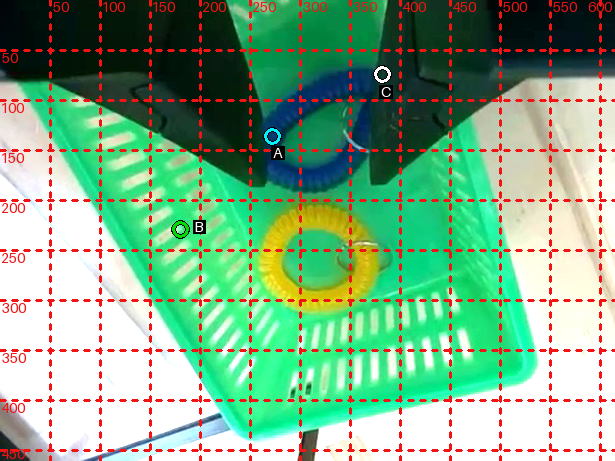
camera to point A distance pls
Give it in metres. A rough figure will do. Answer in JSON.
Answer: {"estimate_m": 0.17}
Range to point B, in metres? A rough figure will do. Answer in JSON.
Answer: {"estimate_m": 0.16}
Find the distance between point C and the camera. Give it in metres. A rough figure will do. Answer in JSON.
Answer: {"estimate_m": 0.09}
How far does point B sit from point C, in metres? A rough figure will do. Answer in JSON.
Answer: {"estimate_m": 0.10}
